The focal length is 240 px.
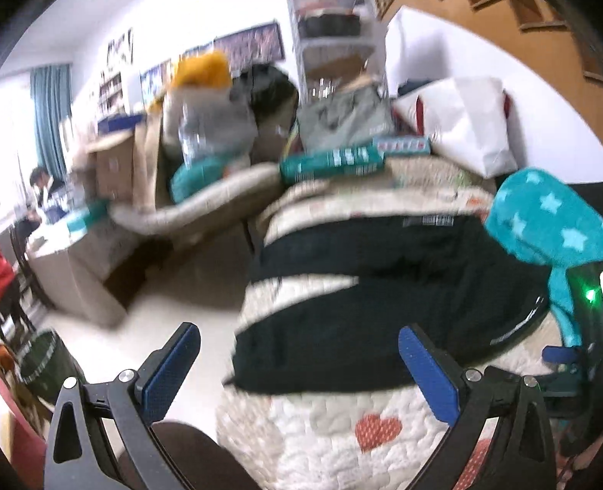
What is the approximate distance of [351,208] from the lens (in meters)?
0.594

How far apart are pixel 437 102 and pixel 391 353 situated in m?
0.741

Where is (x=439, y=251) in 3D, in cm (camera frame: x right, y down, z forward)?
(25.1, 1.0, 37.7)

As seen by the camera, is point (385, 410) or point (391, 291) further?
point (391, 291)

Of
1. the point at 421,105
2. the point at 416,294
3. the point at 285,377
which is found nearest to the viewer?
the point at 285,377

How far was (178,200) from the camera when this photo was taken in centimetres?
71.7

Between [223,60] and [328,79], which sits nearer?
[223,60]

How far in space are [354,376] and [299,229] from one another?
1.187 ft

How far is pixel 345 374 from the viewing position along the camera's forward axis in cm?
23.1

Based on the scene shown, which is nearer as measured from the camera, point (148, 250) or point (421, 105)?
point (421, 105)

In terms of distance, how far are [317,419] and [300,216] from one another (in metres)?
0.478

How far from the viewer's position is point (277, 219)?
2.102 feet

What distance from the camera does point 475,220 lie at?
16.96 inches

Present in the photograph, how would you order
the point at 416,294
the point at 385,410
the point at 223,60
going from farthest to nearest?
the point at 223,60, the point at 416,294, the point at 385,410

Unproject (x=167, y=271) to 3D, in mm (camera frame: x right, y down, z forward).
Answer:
(-714, 135, 1111)

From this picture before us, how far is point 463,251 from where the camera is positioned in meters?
0.363

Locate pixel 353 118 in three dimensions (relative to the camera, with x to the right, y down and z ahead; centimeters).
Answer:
(20.9, -50.6, 83.2)

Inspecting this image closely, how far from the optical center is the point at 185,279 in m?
1.025

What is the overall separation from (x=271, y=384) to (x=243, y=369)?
0.052 m

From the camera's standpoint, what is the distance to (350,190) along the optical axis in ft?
2.317

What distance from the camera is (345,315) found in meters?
0.309

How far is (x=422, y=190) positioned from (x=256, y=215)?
0.526 metres
